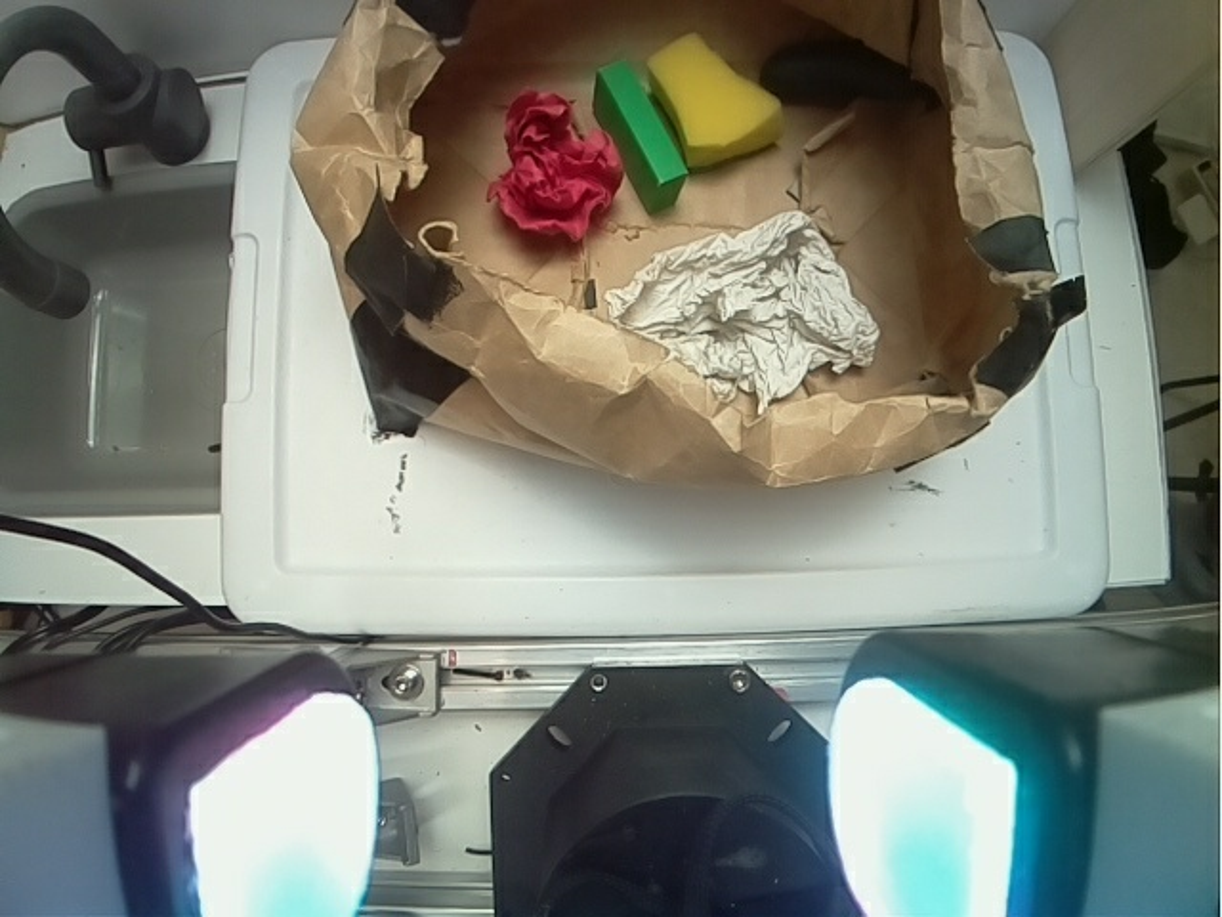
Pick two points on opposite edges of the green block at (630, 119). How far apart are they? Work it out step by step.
Real size ≈ 6.7 cm
Opposite edges: (603, 67), (674, 202)
Apparent size = √((674 − 603)² + (202 − 67)²) = 153 px
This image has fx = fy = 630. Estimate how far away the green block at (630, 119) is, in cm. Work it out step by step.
Distance = focal length × real size / apparent size = 630 × 6.7 / 153 = 27.6 cm
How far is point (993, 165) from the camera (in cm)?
18.7
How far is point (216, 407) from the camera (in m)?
0.295
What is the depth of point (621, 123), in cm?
27.3
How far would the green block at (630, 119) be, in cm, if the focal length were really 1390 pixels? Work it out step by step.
Distance = focal length × real size / apparent size = 1390 × 6.7 / 153 = 60.9 cm
